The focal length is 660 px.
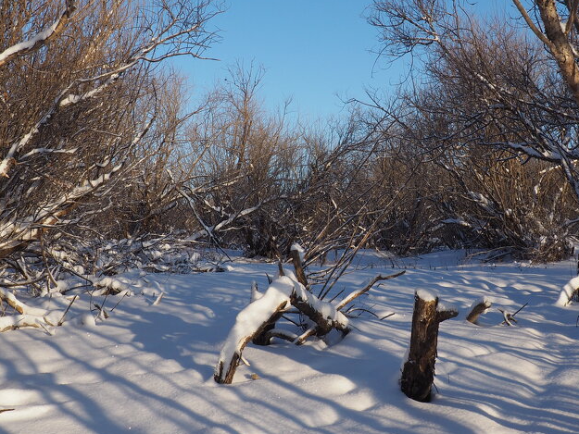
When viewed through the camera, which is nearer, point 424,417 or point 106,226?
point 424,417

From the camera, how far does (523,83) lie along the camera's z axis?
276 inches

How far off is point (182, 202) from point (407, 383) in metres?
7.26

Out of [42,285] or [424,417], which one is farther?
[42,285]

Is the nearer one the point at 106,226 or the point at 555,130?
the point at 555,130

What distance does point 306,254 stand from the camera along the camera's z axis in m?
5.61

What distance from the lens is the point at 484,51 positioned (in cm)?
903

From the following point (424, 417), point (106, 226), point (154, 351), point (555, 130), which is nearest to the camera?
point (424, 417)

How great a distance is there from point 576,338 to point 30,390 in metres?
3.60

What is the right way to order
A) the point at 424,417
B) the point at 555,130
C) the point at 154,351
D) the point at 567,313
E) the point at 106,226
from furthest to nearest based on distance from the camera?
the point at 106,226
the point at 555,130
the point at 567,313
the point at 154,351
the point at 424,417

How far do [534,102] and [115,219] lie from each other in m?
5.55

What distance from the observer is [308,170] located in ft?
36.4

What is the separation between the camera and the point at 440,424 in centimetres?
313

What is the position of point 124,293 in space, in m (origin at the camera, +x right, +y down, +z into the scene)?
(-1.48, 0.69, 6.05)

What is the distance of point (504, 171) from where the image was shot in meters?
11.0

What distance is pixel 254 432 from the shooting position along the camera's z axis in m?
3.13

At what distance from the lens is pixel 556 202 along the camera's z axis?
1089cm

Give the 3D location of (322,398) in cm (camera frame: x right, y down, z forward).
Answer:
(18, 95, 350)

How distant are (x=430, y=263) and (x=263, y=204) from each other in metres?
3.31

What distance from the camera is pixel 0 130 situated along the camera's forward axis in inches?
206

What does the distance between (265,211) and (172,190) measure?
1811 mm

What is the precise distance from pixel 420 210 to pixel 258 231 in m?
3.43

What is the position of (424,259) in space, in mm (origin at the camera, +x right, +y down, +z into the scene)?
(2484, 777, 12062)
